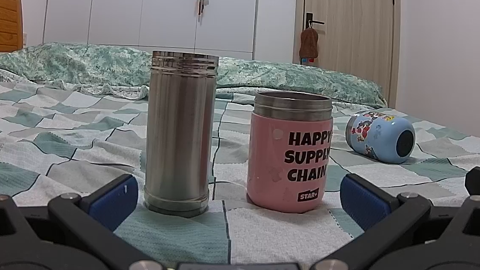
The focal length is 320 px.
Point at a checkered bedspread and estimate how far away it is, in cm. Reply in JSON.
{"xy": [27, 141], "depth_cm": 37.0}
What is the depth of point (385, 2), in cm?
238.6
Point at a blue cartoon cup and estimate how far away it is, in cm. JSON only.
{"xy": [379, 136], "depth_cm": 48.5}
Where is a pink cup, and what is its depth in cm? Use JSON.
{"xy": [292, 126], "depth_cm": 28.1}
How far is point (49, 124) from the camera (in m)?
0.573
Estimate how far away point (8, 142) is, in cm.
35.9
